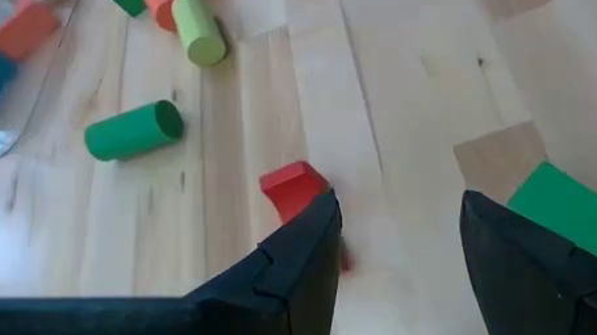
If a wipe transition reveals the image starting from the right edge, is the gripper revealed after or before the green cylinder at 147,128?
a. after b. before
b
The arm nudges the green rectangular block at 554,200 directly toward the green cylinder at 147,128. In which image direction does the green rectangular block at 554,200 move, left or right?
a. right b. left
b
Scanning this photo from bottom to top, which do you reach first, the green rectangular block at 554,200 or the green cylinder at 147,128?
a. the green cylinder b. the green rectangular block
b
